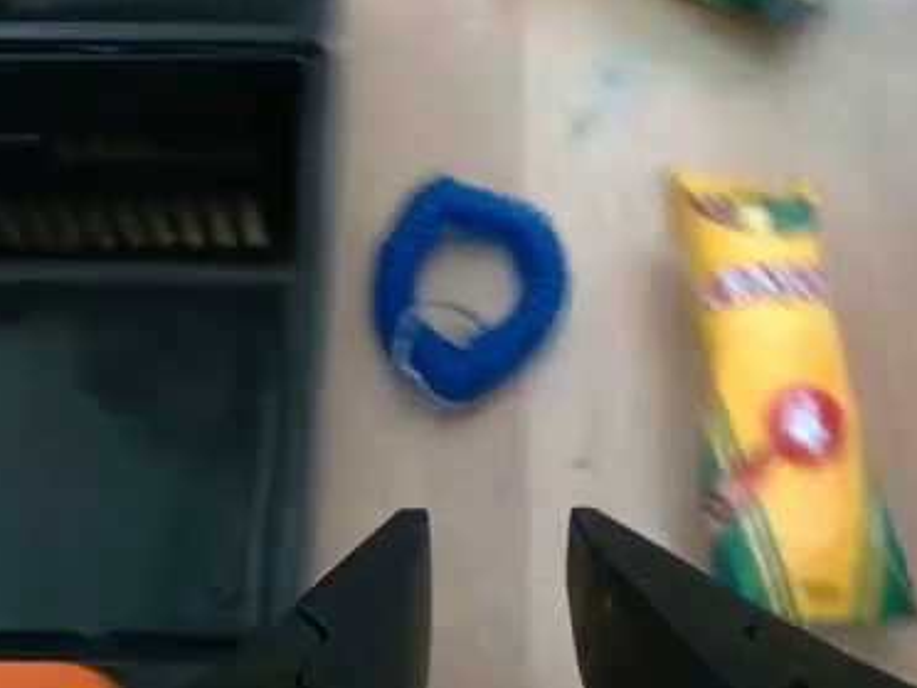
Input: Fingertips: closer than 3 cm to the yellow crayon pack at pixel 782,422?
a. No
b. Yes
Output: a.
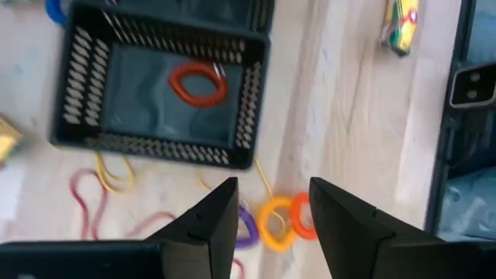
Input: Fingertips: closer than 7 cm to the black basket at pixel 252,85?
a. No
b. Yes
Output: a.
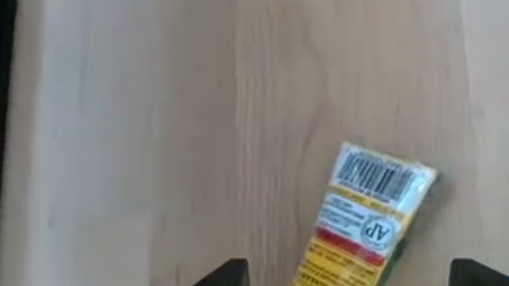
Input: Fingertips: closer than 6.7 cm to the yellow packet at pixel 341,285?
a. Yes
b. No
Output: a.
